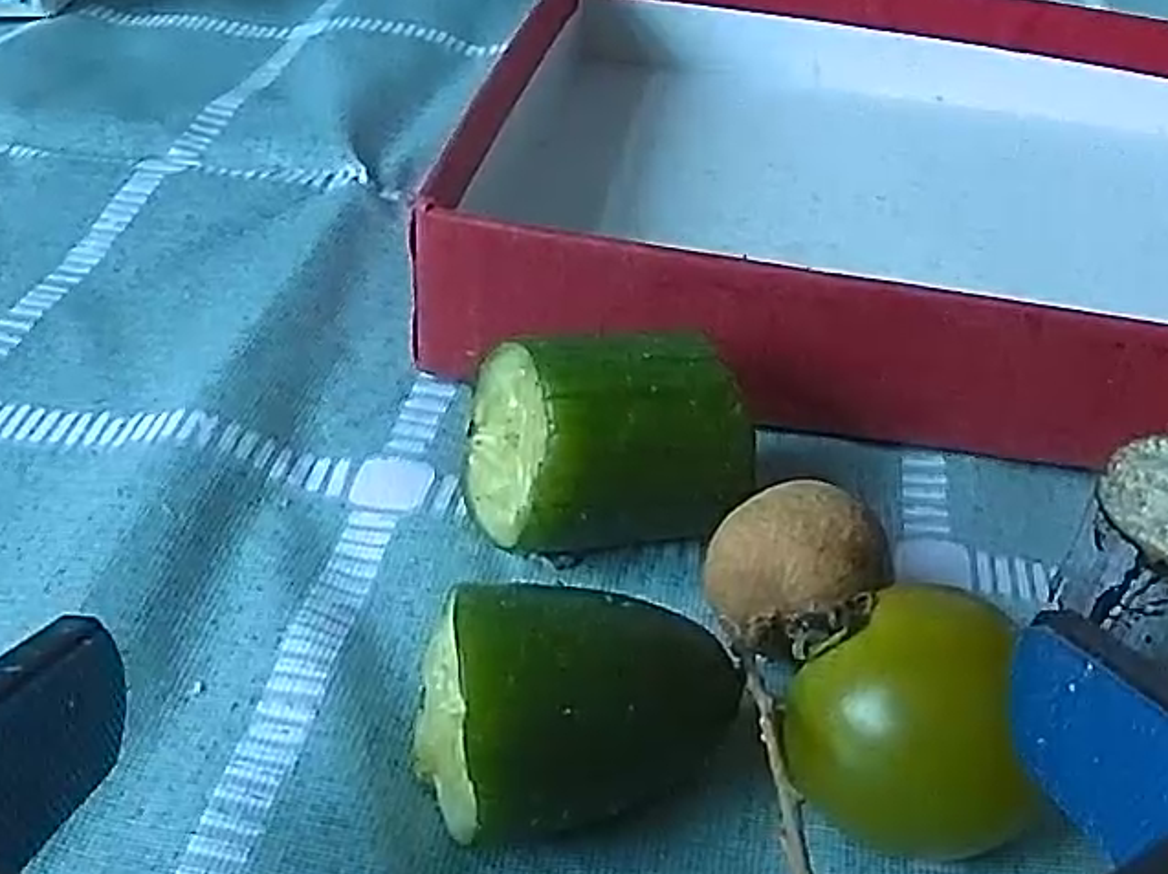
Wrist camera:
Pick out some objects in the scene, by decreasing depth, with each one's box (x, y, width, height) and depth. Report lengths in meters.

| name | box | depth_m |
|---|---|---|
| green cucumber piece | [464, 332, 291, 221] | 0.200 |
| green tomato | [781, 586, 260, 273] | 0.156 |
| green cucumber piece | [411, 583, 332, 262] | 0.155 |

